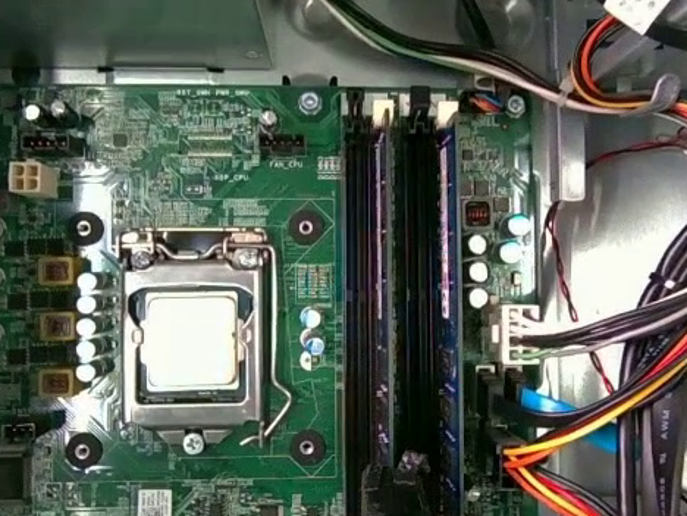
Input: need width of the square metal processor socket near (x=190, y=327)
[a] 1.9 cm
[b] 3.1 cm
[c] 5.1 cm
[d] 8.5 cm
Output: b
